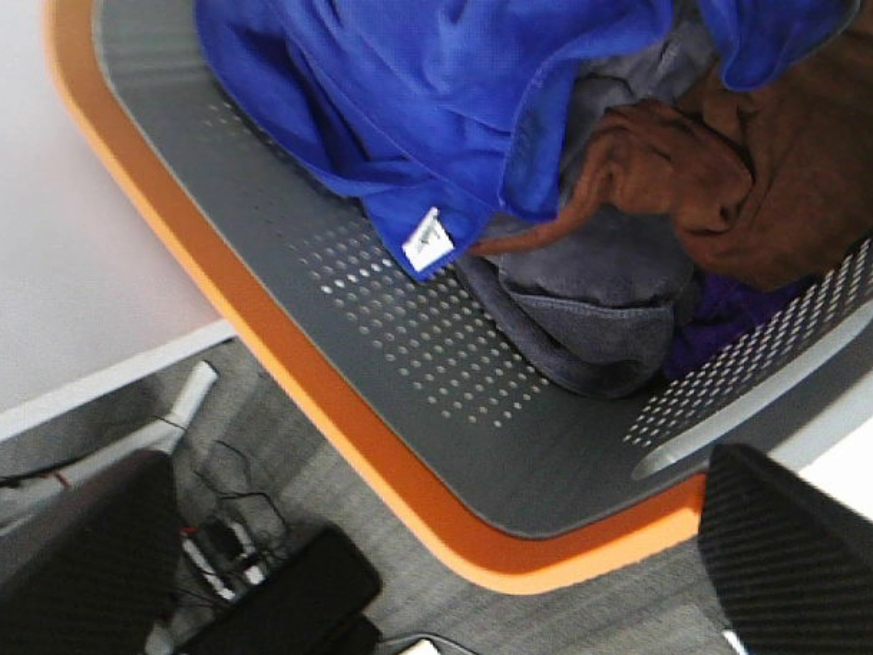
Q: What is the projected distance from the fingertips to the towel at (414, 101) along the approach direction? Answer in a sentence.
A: The remaining forward travel before the fingers are even with the towel at (414, 101) is 0.293 m.
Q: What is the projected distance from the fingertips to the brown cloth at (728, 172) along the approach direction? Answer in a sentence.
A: The remaining forward travel before the fingers are even with the brown cloth at (728, 172) is 0.234 m.
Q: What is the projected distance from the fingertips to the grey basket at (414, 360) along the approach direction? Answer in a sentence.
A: The remaining forward travel before the fingers are even with the grey basket at (414, 360) is 0.233 m.
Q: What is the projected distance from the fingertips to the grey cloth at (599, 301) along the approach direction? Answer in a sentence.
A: The remaining forward travel before the fingers are even with the grey cloth at (599, 301) is 0.241 m.
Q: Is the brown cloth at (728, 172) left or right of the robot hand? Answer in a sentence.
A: For alignment with the brown cloth at (728, 172), the direction of travel is right.
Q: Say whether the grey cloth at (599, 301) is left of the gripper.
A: No.
